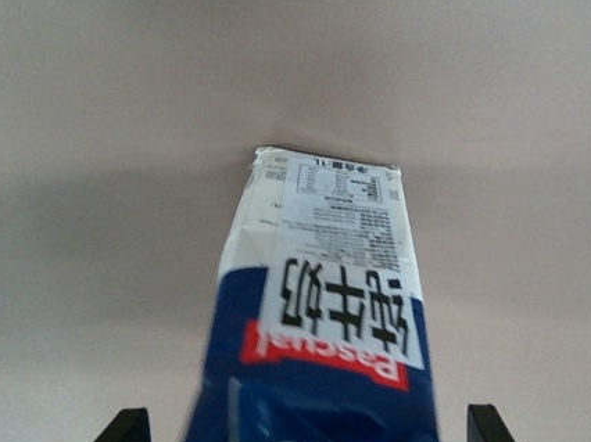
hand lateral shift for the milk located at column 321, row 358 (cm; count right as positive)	0.4
